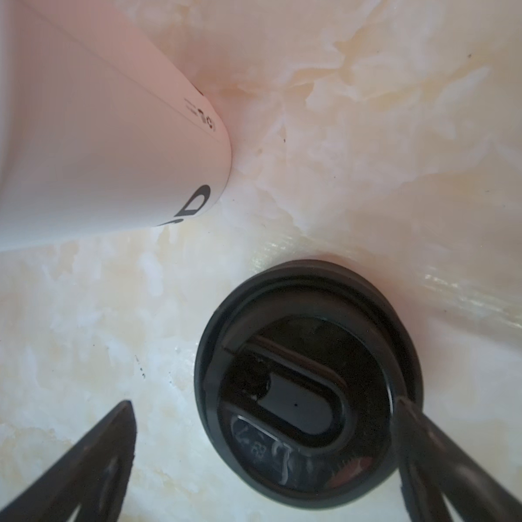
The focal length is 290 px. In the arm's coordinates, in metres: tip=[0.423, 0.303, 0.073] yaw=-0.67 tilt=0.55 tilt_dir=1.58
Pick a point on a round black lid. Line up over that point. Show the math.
Round black lid: pixel (306, 365)
Going straight down, the gripper lands at: (270, 396)
Offset right in the picture ~ 0.012 m
Offset up in the picture ~ 0.011 m
Picture right, in the arm's axes = (cos(yaw), sin(yaw)) = (cos(-0.67), sin(-0.67)) = (0.784, -0.621)
Picture up, in the arm's axes = (-sin(yaw), cos(yaw)) = (0.621, 0.784)
Move = offset right * picture right + offset up * picture up = 0.012 * (0.784, -0.621) + 0.011 * (0.621, 0.784) = (0.016, 0.001) m
Target = tip + move = (0.423, 0.303) + (0.016, 0.001) = (0.439, 0.304) m
Length of the move = sqrt(0.016**2 + 0.001**2) = 0.016 m
Lined up to begin with (within 0.02 m)? 0.016 < 0.02, so yes
